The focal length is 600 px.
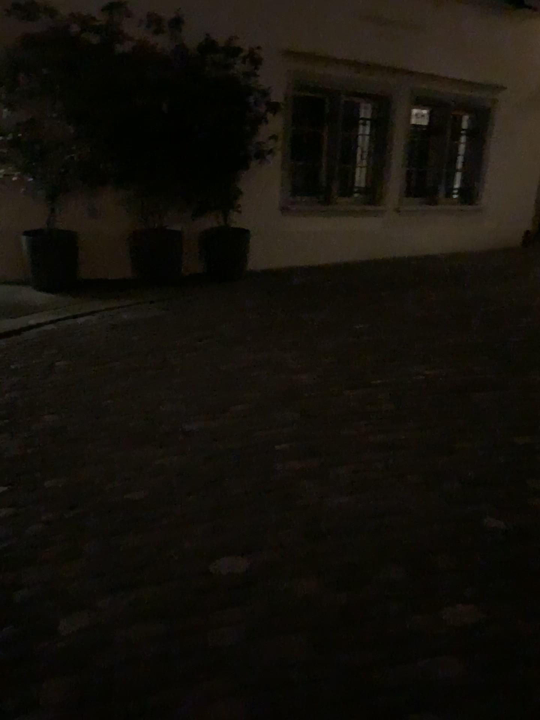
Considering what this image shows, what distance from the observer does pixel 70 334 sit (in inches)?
185

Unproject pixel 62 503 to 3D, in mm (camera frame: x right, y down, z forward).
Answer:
(-837, 612, 2418)

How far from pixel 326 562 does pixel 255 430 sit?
1084mm

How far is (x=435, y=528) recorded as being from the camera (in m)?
2.25

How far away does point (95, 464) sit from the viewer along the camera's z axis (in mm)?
2723

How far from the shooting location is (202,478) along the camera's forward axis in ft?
8.59

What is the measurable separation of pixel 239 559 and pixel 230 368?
196cm

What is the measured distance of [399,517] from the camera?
233 cm

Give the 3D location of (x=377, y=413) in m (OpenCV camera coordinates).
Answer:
(0.59, 0.33, 3.26)

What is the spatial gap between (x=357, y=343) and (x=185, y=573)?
108 inches

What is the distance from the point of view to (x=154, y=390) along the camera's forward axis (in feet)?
11.7

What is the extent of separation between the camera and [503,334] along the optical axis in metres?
4.70

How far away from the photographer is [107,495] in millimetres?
2479

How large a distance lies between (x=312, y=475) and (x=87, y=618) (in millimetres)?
1144

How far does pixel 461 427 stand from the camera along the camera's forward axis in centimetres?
309

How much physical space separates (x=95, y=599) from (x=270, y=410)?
157 cm

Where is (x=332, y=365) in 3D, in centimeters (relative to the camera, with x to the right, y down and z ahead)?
(42, 9, 400)
